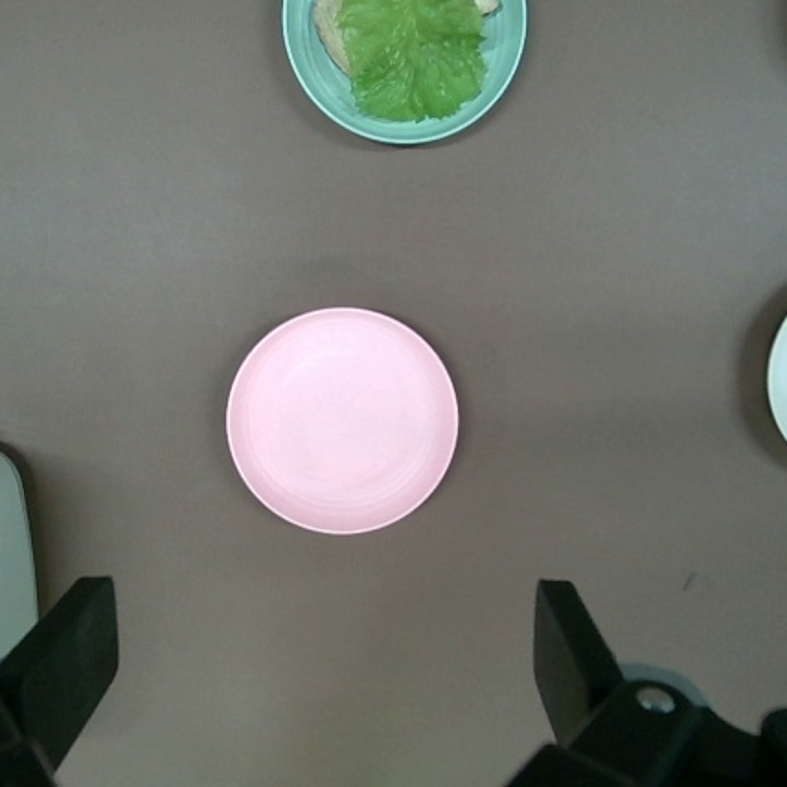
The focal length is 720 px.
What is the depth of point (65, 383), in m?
0.63
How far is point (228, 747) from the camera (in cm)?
67.1
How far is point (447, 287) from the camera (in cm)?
62.6
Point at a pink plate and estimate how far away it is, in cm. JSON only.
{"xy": [341, 420], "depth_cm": 63.4}
